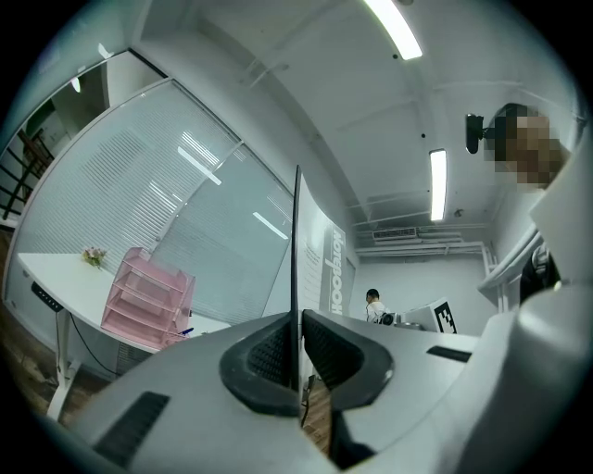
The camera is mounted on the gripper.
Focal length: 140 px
Question: What's the camera's distance to point x=268, y=301? Roughly is fine. Reply in plain English.
Answer: The camera is separated from point x=268, y=301 by 1.3 meters.

Question: Estimate the camera's range to point x=253, y=191. Roughly is fine. Reply in plain English.
Answer: The estimated depth of point x=253, y=191 from the camera is 1.3 meters.

Question: Between point x=253, y=191 and point x=268, y=301, how far is it? Roughly is fine. Reply in plain English.
Answer: The distance separating point x=268, y=301 and point x=253, y=191 is roughly 1.1 meters.

Question: Distance of point x=391, y=304 from camera < 1 meter? True or false?
Answer: False.

Question: Which is further off, point x=275, y=283 or point x=171, y=228? Reply in plain English.
Answer: Ranking point x=275, y=283 and point x=171, y=228 by depth, the farther comes out as point x=275, y=283.

Question: What's the range from the camera to point x=338, y=220? Roughly is fine. Reply in plain English.
Answer: Relative to the camera, point x=338, y=220 sits at a depth of 2.5 meters.

Question: So how far away from us is point x=313, y=176 in this picture? Roughly is fine. Reply in plain English.
Answer: From the viewpoint of this photo, point x=313, y=176 is 2.0 meters away.

